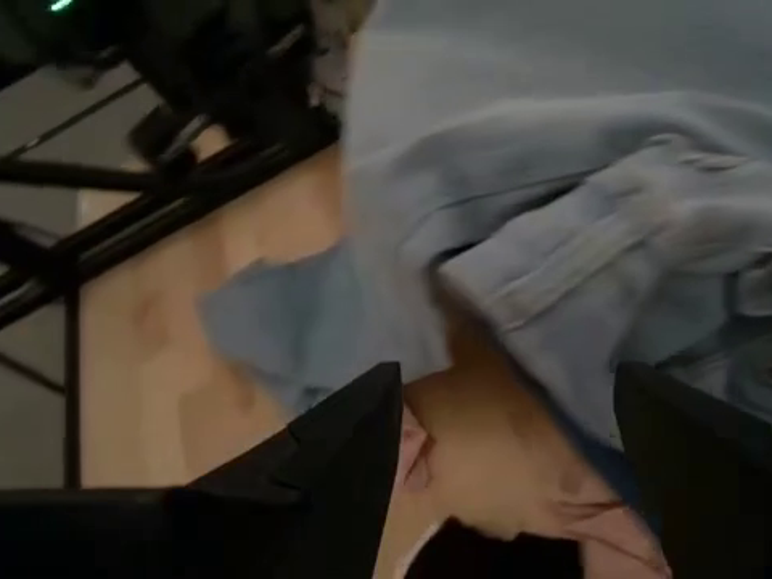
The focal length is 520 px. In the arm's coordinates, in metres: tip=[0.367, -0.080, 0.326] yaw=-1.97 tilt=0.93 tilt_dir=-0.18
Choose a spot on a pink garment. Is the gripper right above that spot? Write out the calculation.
Pink garment: pixel (621, 554)
Going straight down, the gripper lands at: (593, 537)
Offset right in the picture ≈ 0.018 m
Offset up in the picture ≈ -0.011 m
Picture right, in the arm's axes = (cos(yaw), sin(yaw)) = (cos(-1.97), sin(-1.97)) = (-0.389, -0.921)
Picture up, in the arm's axes = (-sin(yaw), cos(yaw)) = (0.921, -0.389)
Move = offset right · picture right + offset up · picture up = 0.018 · (-0.389, -0.921) + (-0.011) · (0.921, -0.389) = (-0.017, -0.012) m
Goal = tip + move = (0.367, -0.080) + (-0.017, -0.012) = (0.350, -0.092) m
Length of the move = √((-0.017)² + (-0.012)²) = 0.021 m
Lined up (within 0.02 m)? 0.021 ≥ 0.02, so no
